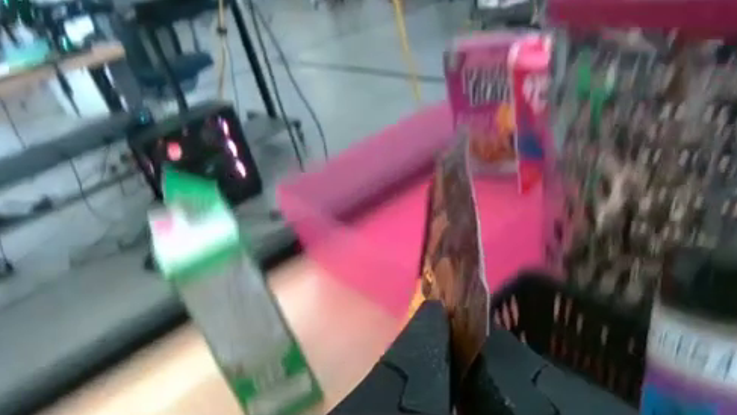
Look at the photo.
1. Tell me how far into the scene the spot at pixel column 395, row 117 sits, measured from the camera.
302.6 centimetres, roughly.
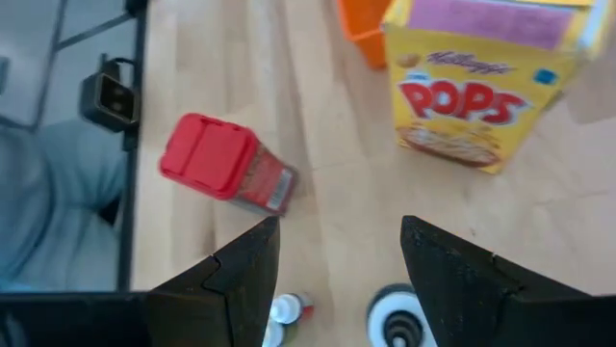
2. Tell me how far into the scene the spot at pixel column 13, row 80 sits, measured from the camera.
211.1 centimetres, roughly.
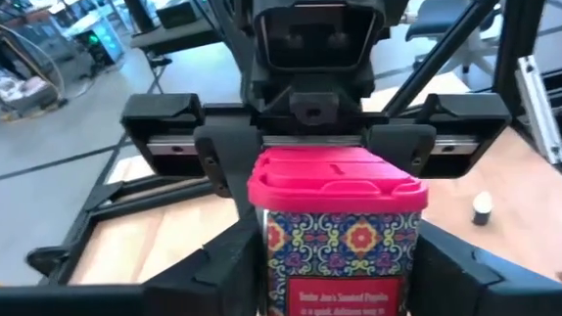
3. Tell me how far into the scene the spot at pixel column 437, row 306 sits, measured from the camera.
7.1 centimetres, roughly.
